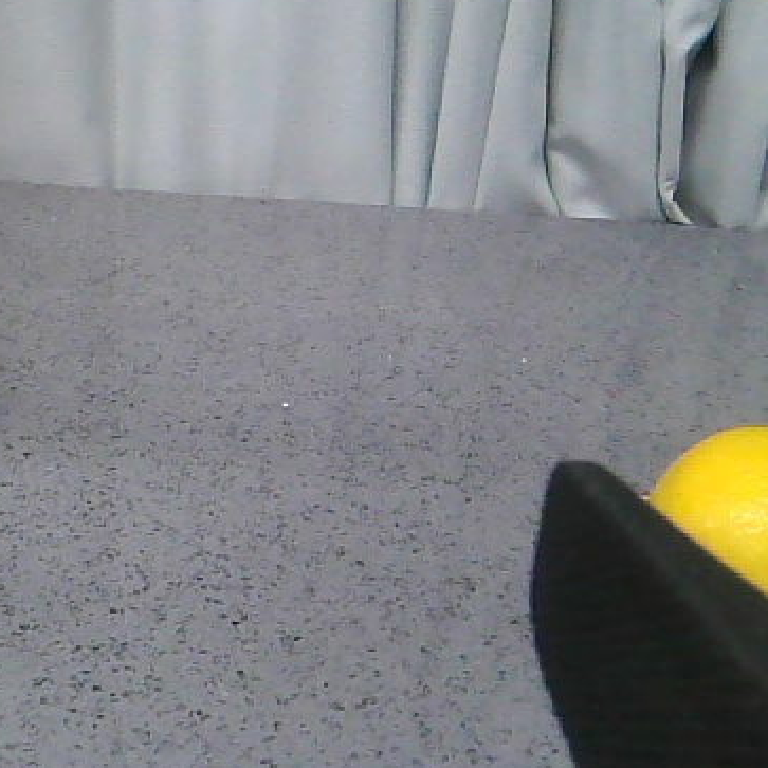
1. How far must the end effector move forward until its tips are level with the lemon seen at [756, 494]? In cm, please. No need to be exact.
About 20 cm.
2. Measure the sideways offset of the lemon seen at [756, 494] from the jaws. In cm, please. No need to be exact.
Right: 17 cm.
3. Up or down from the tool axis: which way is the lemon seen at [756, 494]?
Down.
